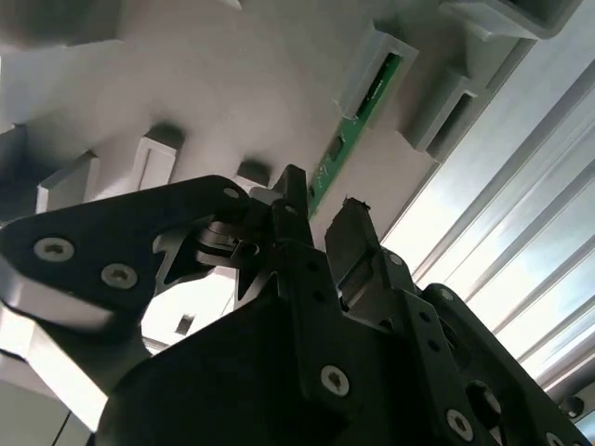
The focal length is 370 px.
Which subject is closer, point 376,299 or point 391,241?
point 376,299

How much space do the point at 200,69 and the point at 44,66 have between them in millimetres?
71

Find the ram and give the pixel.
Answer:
(358,115)

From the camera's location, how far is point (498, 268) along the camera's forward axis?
0.23m

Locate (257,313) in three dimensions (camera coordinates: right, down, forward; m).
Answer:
(-0.009, 0.020, 0.081)

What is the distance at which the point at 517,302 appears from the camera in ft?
0.81

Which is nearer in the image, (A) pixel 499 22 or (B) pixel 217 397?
(B) pixel 217 397

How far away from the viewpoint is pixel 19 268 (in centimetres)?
6.3

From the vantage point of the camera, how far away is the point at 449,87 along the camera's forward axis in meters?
0.15

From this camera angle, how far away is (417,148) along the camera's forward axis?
0.533 feet

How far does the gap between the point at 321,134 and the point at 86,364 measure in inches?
5.70

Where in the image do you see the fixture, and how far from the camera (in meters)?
(154,163), 0.180 meters

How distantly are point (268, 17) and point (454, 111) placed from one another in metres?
0.09

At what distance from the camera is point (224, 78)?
0.17 meters

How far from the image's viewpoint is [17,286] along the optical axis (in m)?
0.06

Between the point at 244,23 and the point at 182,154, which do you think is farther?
the point at 182,154

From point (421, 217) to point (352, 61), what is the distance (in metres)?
0.10

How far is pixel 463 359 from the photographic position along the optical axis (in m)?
0.10

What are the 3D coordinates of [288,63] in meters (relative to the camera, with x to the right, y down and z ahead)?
(-0.003, -0.070, 0.165)
